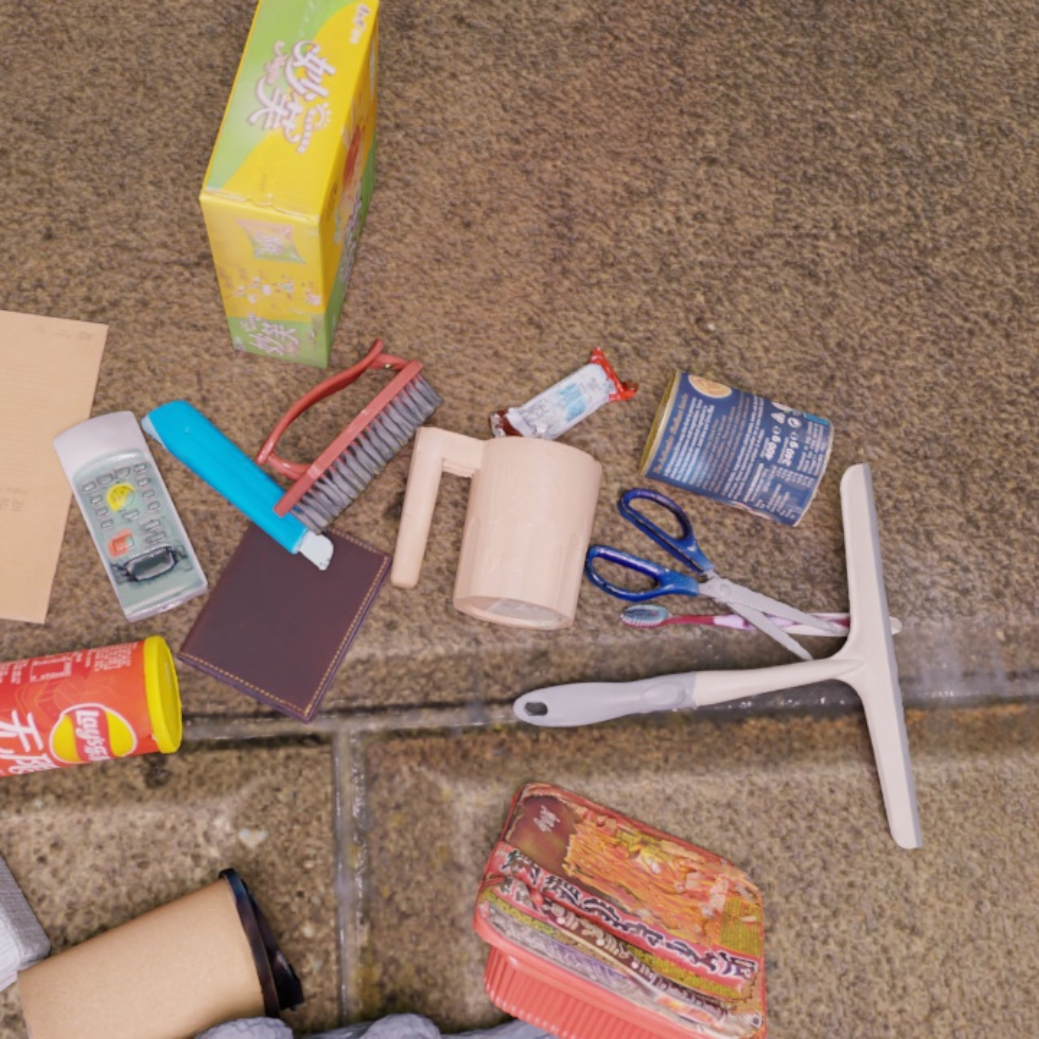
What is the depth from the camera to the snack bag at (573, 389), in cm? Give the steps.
Opposite edges: (496, 436), (610, 364)
Real span across the line of sight: about 9.2 cm
Span in pixels = sqrt((610 - 496)^2 + (436 - 364)^2) = 135 px
Focal length: about 1320 px
Depth = focal length * real span / span in pixels = 1320 * 9.2 / 135 = 90.0 cm
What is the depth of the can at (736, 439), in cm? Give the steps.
Opposite edges: (654, 418), (822, 476)
Real span across the line of sight: about 11.7 cm
Span in pixels = sqrt((822 - 654)^2 + (476 - 418)^2) = 178 px
Depth = focal length * real span / span in pixels = 1320 * 11.7 / 178 = 86.8 cm
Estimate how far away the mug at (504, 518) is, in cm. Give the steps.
Opposite edges: (402, 509), (590, 542)
Real span across the line of sight: about 12.1 cm
Span in pixels = sqrt((590 - 402)^2 + (542 - 509)^2) = 191 px
Depth = focal length * real span / span in pixels = 1320 * 12.1 / 191 = 83.6 cm
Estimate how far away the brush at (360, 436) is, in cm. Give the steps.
Opposite edges: (415, 361), (276, 514)
Real span across the line of sight: about 13.3 cm
Span in pixels = sqrt((415 - 276)^2 + (514 - 361)^2) = 207 px
Depth = focal length * real span / span in pixels = 1320 * 13.3 / 207 = 84.8 cm
